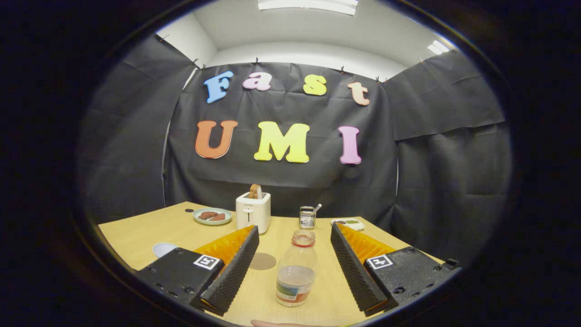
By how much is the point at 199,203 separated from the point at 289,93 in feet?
3.568

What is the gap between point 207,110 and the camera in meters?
0.888

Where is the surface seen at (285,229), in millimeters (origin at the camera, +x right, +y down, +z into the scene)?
(-36, 279, 559)

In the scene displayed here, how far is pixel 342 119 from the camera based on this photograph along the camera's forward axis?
37.67 inches

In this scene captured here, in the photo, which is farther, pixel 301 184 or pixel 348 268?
pixel 301 184

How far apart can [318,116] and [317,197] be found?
61.5 centimetres

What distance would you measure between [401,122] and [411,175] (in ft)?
1.559

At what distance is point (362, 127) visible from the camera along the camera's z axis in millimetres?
942

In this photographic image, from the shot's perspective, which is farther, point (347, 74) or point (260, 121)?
point (347, 74)

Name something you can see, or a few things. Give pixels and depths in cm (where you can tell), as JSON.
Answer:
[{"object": "cup", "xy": [163, 249]}, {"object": "bottle", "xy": [296, 269], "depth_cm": 16.8}, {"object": "table", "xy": [150, 231]}, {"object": "coaster", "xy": [262, 260], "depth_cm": 32.3}, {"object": "toaster", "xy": [253, 212], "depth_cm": 50.7}]

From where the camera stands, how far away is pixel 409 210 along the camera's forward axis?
2.617 feet

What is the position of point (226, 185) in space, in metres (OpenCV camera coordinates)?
(-0.418, 0.119, 0.846)

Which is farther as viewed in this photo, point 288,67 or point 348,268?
point 288,67

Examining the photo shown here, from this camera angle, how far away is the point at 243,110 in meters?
0.904

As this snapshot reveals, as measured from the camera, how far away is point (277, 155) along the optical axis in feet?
2.927

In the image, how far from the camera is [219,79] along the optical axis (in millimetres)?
918

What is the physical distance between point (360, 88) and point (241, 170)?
3.907 ft

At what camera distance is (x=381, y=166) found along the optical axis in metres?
0.947
